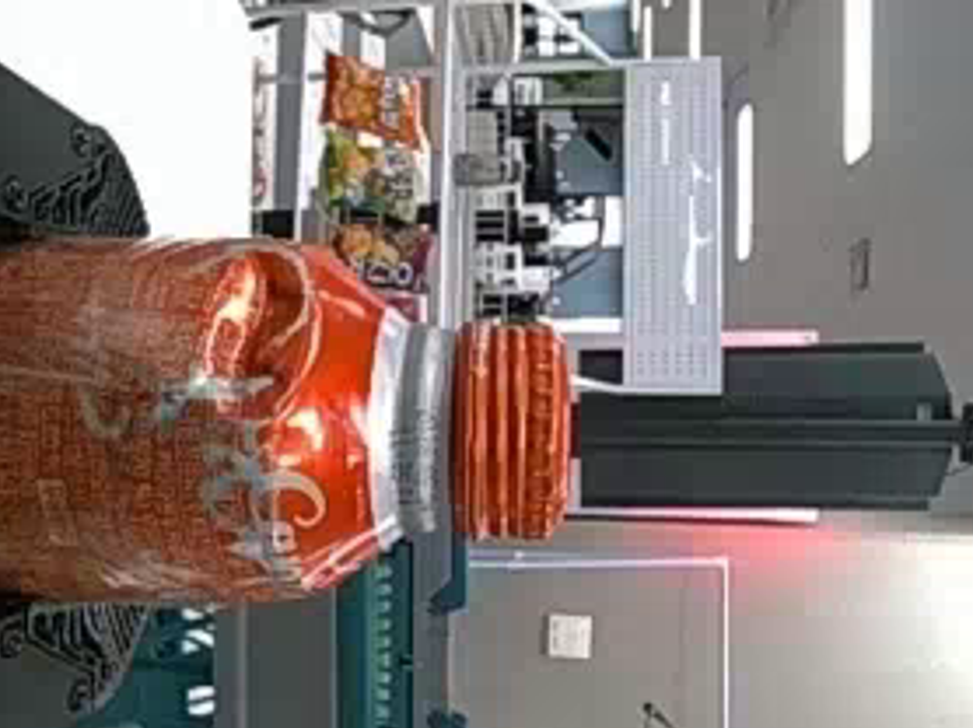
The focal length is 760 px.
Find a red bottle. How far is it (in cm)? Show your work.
Pixel: (89, 421)
Edges: (181, 246), (181, 600)
Size in pixels = 600 − 246 = 354 px
Real size ≈ 6.4 cm
Depth = focal length × real size ÷ size in pixels = 760 × 6.4 ÷ 354 = 13.7 cm
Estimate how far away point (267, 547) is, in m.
0.128
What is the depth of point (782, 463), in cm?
150.6
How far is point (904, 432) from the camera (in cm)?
140.6
